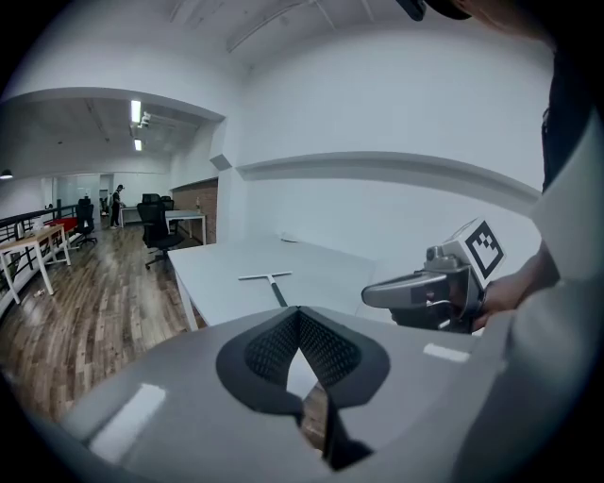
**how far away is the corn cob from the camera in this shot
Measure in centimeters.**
The camera can't see the corn cob from here.

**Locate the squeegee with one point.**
x=278, y=293

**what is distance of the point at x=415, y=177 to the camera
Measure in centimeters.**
76.8 cm, roughly.

